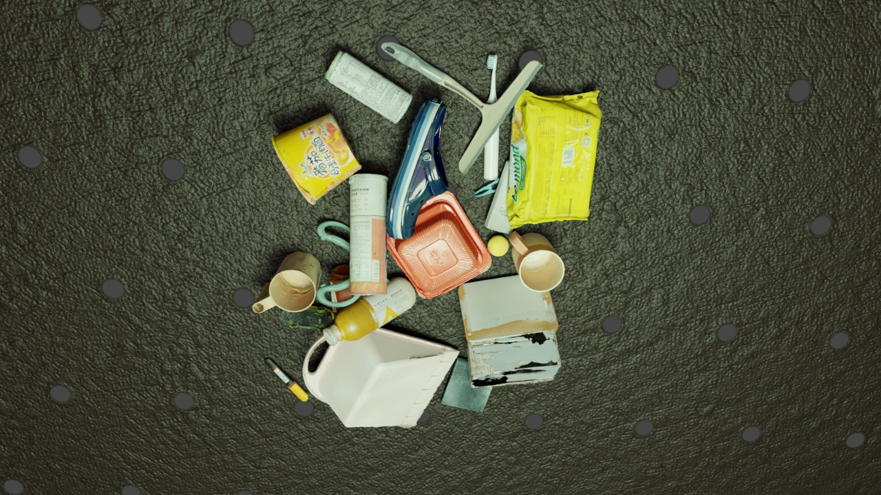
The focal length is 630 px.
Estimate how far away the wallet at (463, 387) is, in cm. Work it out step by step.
Edges: (465, 358), (448, 406)
Physical span across the view ≈ 10.8 cm
Span in the image = sqrt((465 - 448)^2 + (406 - 358)^2) = 51 px
Depth = focal length * physical span / span in the image = 630 * 10.8 / 51 = 133.4 cm
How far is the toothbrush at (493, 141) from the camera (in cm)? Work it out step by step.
Edges: (492, 54), (490, 180)
Physical span across the view ≈ 22.6 cm
Span in the image = sqrt((492 - 490)^2 + (180 - 54)^2) = 126 px
Depth = focal length * physical span / span in the image = 630 * 22.6 / 126 = 113.0 cm
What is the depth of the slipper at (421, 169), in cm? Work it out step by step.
Edges: (444, 103), (400, 239)
Physical span across the view ≈ 25.1 cm
Span in the image = sqrt((444 - 400)^2 + (239 - 103)^2) = 143 px
Depth = focal length * physical span / span in the image = 630 * 25.1 / 143 = 110.6 cm
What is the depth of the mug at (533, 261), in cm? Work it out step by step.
Edges: (514, 230), (553, 289)
Physical span across the view ≈ 13.2 cm
Span in the image = sqrt((553 - 514)^2 + (289 - 230)^2) = 71 px
Depth = focal length * physical span / span in the image = 630 * 13.2 / 71 = 117.1 cm
